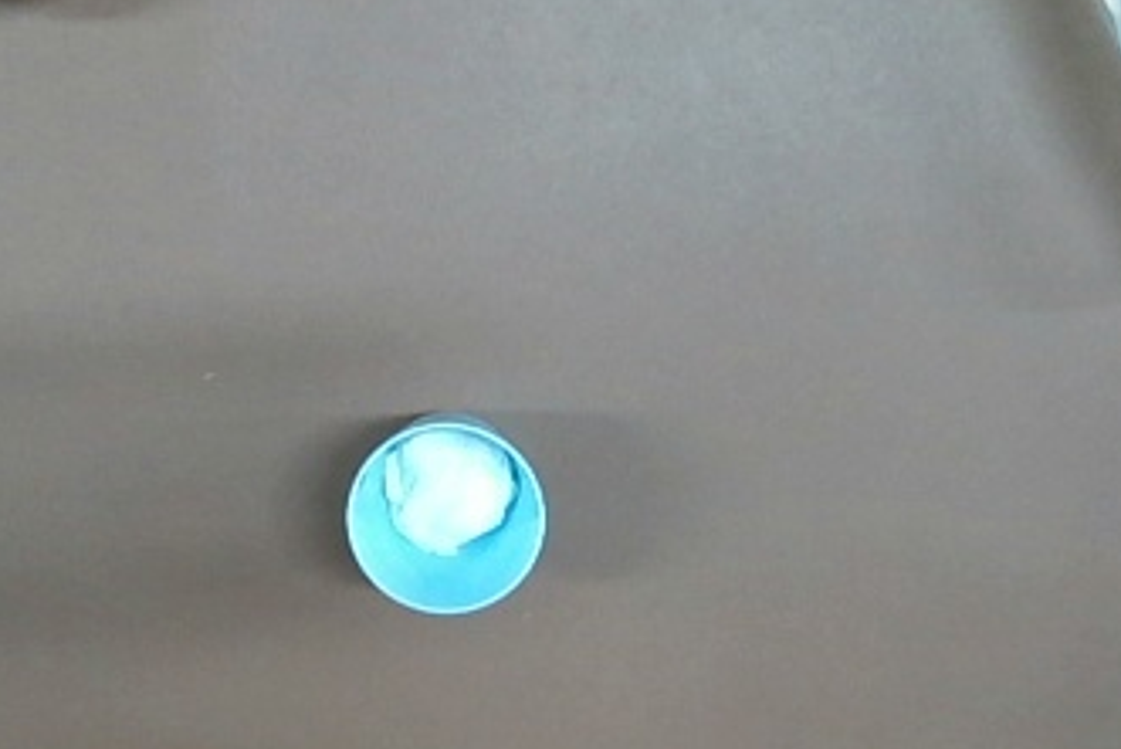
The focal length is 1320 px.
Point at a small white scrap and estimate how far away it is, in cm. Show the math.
Position in the image: (448, 482)
Endpoints: (387, 493), (516, 493)
Size in pixels = 516 - 387 = 129 px
Real size: about 5.7 cm
Depth = focal length * real size / size in pixels = 1320 * 5.7 / 129 = 58.3 cm
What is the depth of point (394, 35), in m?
0.54
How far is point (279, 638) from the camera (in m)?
0.61
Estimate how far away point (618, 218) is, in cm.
56.1
